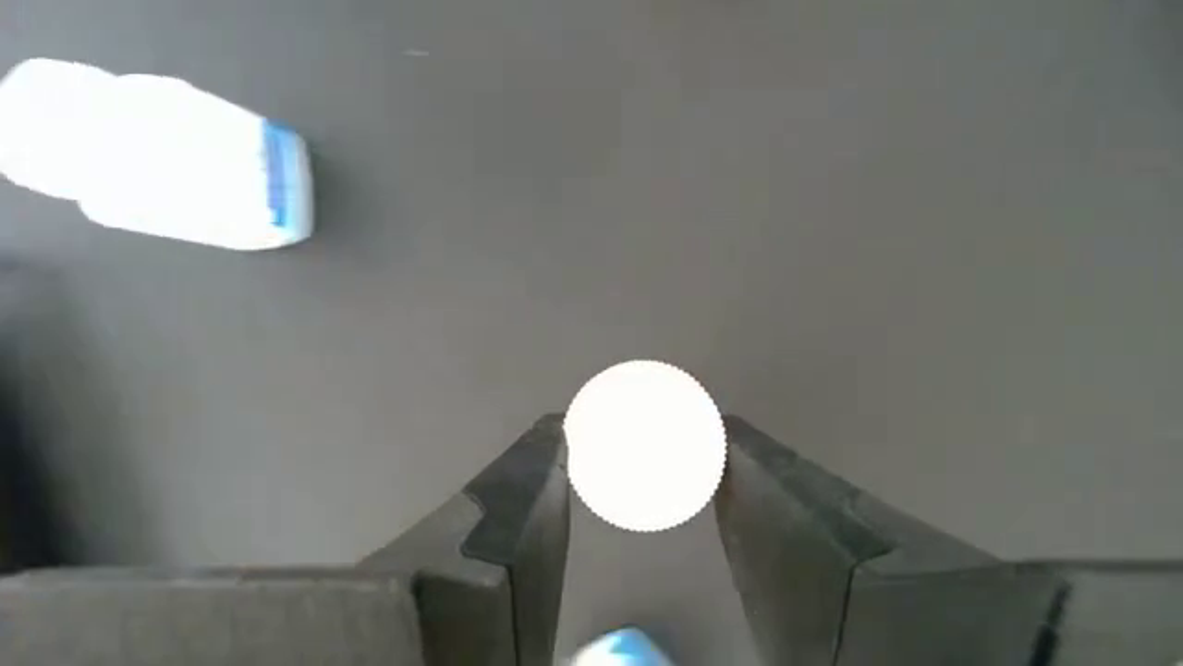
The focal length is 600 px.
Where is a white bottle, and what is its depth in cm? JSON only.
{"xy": [178, 167], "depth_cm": 19.3}
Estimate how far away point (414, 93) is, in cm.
25.0
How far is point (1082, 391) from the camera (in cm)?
18.1
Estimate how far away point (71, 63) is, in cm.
30.8
